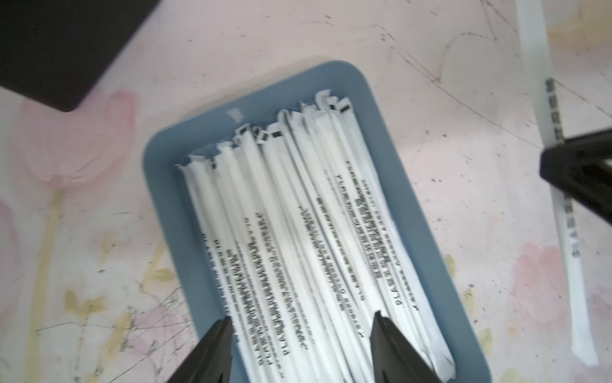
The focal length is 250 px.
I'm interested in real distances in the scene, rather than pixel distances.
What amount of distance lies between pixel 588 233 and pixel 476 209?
105 millimetres

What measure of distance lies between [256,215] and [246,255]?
0.032 metres

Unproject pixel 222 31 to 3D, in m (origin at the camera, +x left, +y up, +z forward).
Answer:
(0.082, 0.146, 0.243)

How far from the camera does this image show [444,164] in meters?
0.232

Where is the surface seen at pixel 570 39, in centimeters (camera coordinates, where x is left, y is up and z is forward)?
(-26.0, 14.0, 24.7)

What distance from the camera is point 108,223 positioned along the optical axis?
0.725 ft

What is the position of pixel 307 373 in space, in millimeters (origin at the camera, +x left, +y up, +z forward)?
(-1, -141, 204)

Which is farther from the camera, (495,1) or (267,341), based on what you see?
(495,1)

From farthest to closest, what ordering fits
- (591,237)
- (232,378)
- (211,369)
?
(591,237), (232,378), (211,369)

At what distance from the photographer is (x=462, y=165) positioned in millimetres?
232

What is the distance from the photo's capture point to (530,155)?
0.767ft

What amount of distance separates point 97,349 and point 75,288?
5.3 cm

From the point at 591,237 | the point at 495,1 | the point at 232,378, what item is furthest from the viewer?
the point at 495,1

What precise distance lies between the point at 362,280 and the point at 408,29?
23.0 cm

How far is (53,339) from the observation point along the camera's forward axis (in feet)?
0.689

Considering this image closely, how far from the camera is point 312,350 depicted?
0.676 feet

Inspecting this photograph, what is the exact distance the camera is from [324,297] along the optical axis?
209 mm

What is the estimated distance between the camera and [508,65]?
24.3 centimetres

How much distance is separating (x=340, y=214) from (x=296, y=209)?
0.129ft

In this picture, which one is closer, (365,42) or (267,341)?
(267,341)

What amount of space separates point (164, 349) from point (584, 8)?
0.499 metres

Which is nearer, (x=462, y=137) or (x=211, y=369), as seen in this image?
(x=211, y=369)

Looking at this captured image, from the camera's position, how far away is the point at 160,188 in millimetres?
210
